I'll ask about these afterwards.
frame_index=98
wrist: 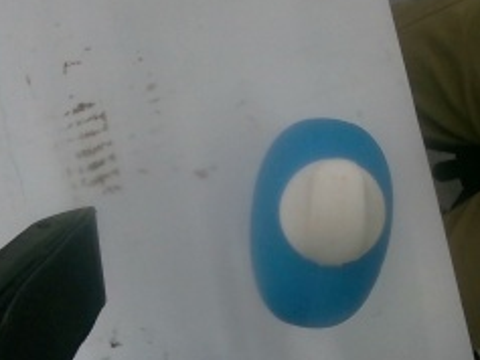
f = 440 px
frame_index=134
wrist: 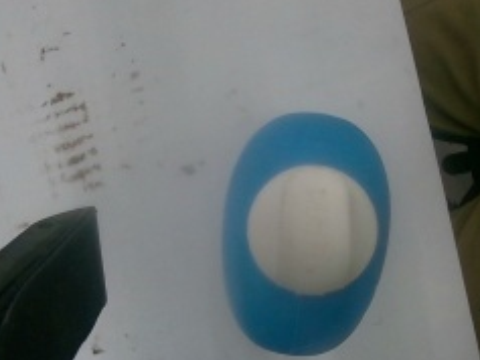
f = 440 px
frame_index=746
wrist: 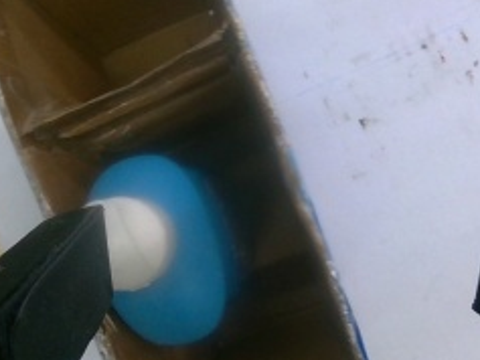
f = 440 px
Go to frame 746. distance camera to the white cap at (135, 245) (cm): 14.4
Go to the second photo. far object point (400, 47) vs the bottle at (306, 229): point (400, 47)
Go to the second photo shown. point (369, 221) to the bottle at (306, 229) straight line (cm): 1.7
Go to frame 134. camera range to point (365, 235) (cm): 10.6
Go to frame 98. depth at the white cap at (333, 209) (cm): 12.8
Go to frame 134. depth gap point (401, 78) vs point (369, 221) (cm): 18.5
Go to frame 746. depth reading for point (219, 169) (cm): 34.2
